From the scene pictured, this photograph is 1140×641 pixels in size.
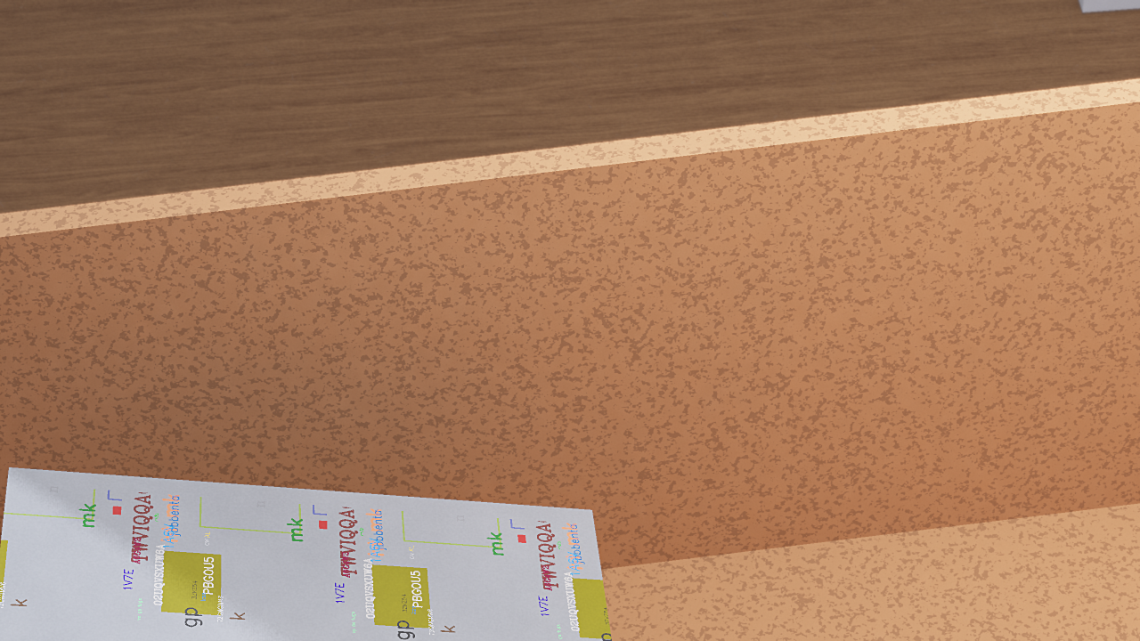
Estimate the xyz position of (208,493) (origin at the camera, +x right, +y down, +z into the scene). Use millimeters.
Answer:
(-101, 48, 655)

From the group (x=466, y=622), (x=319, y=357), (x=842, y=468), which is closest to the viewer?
(x=466, y=622)

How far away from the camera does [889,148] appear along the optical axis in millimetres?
691

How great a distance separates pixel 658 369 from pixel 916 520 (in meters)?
0.12

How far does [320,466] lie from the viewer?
0.75 meters

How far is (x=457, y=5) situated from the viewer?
279.1 centimetres

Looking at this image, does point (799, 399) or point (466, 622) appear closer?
point (466, 622)

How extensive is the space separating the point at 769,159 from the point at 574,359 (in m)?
0.09

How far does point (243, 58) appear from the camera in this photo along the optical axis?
2.74m

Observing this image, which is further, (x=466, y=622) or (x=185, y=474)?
(x=185, y=474)

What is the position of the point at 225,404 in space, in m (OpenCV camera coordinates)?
(-0.107, 0.026, 0.730)

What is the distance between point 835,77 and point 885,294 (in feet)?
6.29

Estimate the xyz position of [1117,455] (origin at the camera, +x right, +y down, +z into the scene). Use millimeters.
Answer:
(182, 45, 780)

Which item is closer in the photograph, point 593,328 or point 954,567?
point 593,328

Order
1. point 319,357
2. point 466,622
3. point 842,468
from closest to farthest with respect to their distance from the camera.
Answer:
point 466,622 → point 319,357 → point 842,468

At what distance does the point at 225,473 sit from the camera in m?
0.75

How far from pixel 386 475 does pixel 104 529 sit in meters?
0.14

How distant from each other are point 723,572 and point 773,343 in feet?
0.31

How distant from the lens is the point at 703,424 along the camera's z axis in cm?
75.4

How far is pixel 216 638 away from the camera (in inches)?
24.26

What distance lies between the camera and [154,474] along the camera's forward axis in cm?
74.6

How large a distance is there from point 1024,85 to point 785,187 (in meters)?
1.94

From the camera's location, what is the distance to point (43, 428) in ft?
2.39
